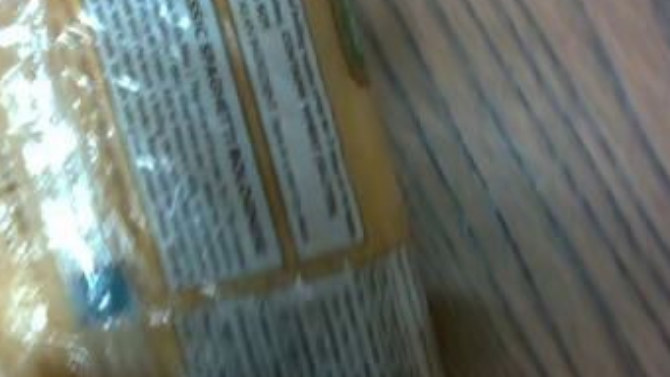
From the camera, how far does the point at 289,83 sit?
91 mm

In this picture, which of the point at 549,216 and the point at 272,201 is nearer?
the point at 272,201

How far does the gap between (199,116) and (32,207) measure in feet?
0.090

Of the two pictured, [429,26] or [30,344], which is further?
[429,26]

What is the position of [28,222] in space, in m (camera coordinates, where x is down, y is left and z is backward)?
(0.005, 0.044, -0.086)

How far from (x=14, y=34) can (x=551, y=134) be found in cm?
9.8

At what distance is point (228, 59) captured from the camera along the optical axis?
0.291ft

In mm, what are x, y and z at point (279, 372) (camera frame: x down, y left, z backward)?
(26, 8, -90)

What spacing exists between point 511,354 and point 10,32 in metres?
0.109

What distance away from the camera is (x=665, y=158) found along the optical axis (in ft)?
0.432

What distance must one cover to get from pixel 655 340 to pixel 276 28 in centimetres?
9.8

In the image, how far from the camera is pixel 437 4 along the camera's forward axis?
0.127m

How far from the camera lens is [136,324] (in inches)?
3.42

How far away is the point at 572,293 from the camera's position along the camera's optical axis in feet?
0.436

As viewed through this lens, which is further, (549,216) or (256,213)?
(549,216)

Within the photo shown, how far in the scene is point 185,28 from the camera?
0.088 meters

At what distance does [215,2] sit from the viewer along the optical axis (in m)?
0.088

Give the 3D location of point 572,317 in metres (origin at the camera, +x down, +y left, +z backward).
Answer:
(0.025, -0.046, -0.133)

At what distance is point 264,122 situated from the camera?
90mm
